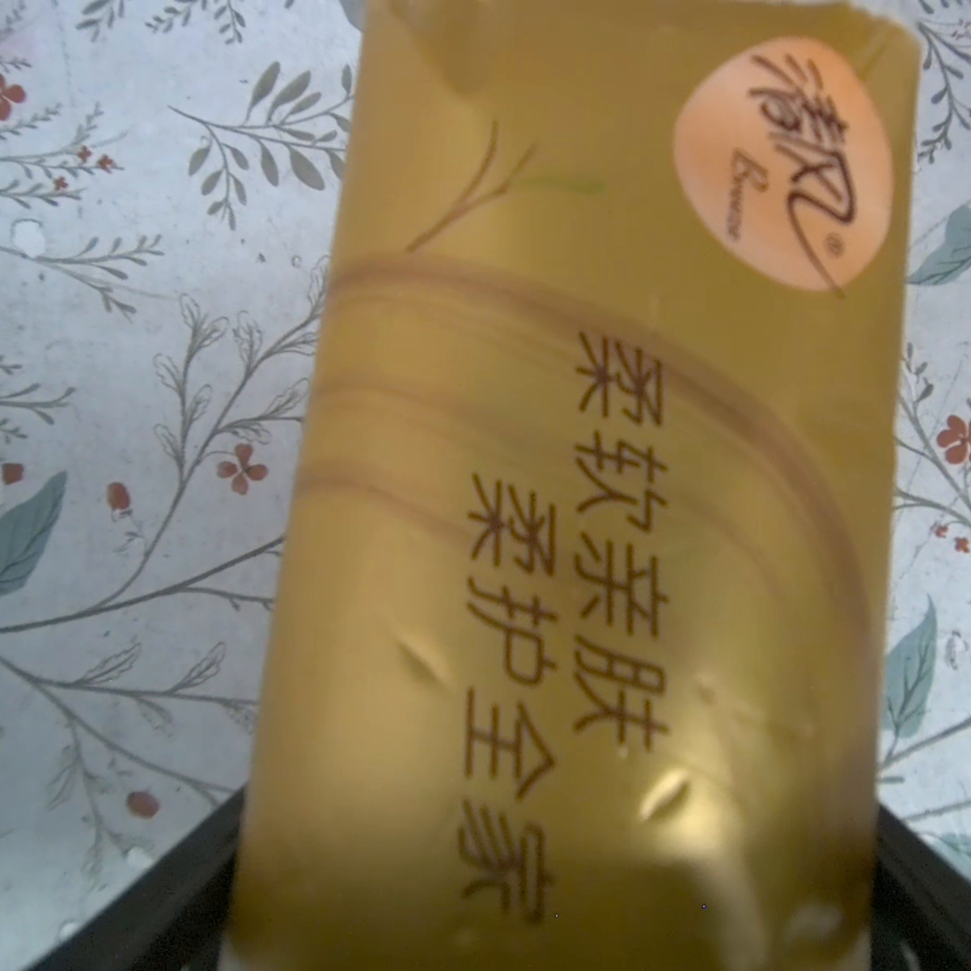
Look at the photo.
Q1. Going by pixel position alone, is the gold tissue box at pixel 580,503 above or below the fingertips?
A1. above

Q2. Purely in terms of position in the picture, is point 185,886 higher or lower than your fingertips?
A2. lower

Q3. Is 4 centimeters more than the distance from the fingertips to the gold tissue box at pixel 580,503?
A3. nope

